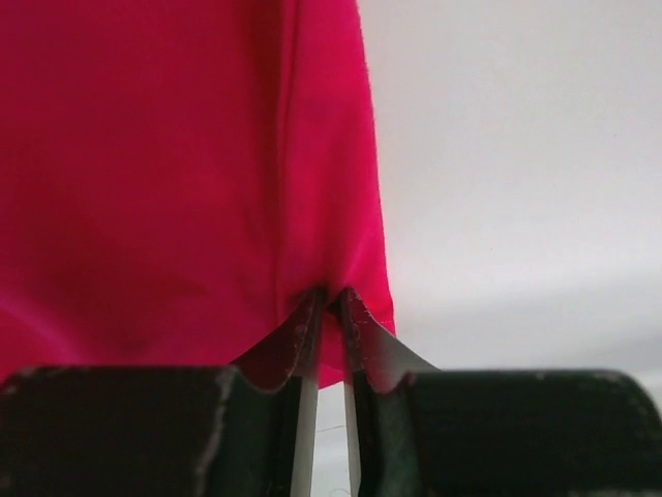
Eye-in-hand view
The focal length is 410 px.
Tell me the distance from the viewpoint to point (448, 312). [inches]
Answer: 7.1
what's the real distance point (137, 321) to point (160, 118)
[inches]
Answer: 3.0
which is deeper point (100, 357) or point (404, 35)
Answer: point (100, 357)
Please compare point (127, 172) and point (415, 244) and say which is nearer to the camera.
Answer: point (127, 172)
What distance is point (160, 118) from the camera at, in inches?
Answer: 4.0
Say the depth of point (137, 321). [inches]
Answer: 5.7
Tell me the distance between point (415, 244) and point (404, 35). [inches]
Answer: 2.8
